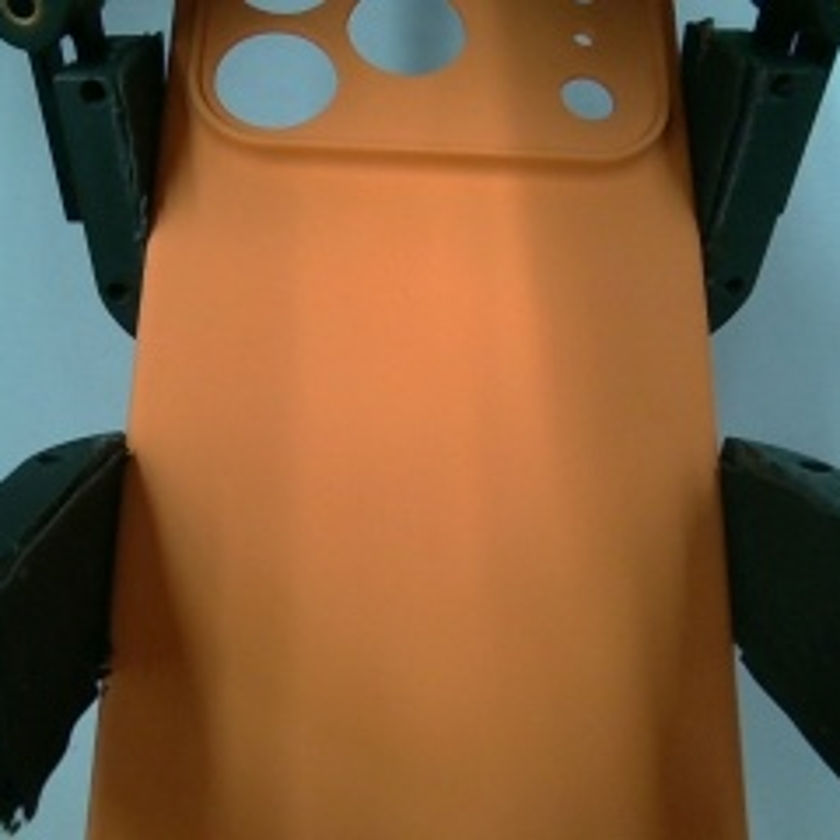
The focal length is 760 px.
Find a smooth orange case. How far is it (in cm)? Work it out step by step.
Location: (421, 621)
Endpoints: (131, 420), (712, 420)
Size in the image = 712 − 131 = 581 px
Physical size ≈ 6.6 cm
Distance from the camera = focal length × physical size ÷ size in the image = 760 × 6.6 ÷ 581 = 8.6 cm
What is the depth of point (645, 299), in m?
0.089
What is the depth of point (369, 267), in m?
0.090
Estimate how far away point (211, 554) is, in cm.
8.2
